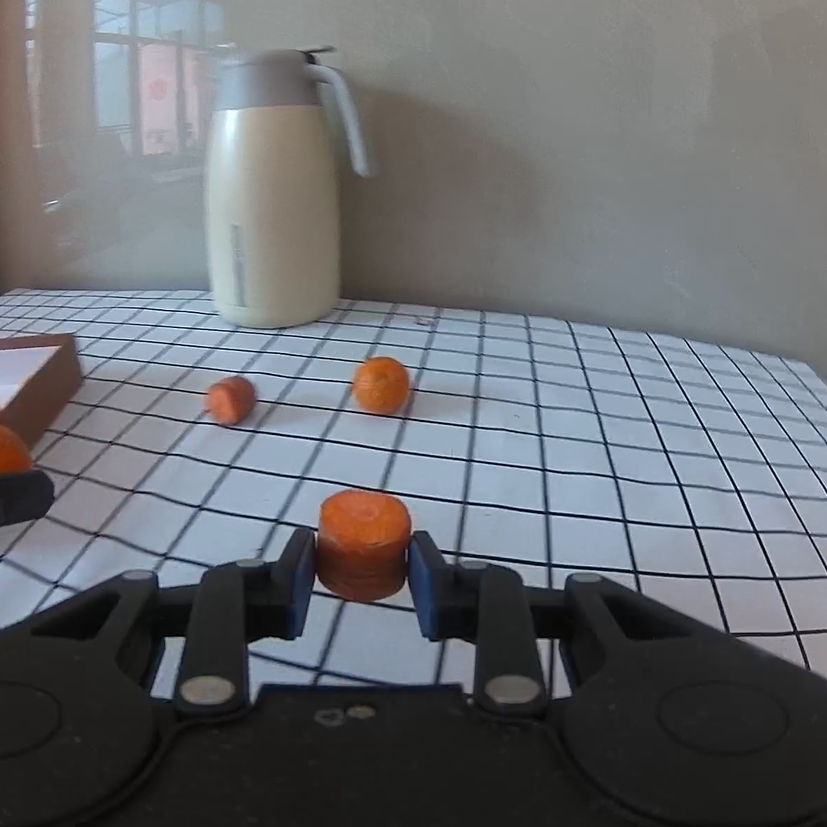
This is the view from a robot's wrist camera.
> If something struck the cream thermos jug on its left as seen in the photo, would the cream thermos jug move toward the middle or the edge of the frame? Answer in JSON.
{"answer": "the middle"}
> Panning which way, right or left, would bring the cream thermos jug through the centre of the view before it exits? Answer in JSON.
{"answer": "left"}
